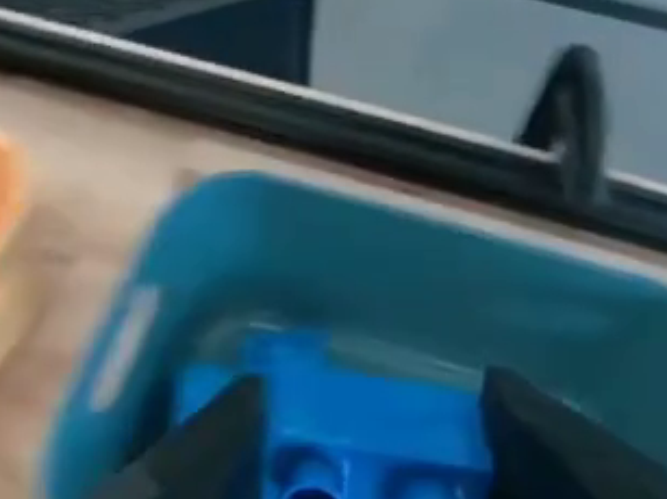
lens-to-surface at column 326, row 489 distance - 87 millimeters
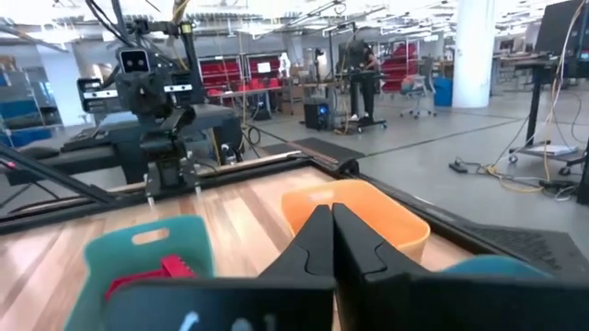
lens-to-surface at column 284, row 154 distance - 919 millimeters
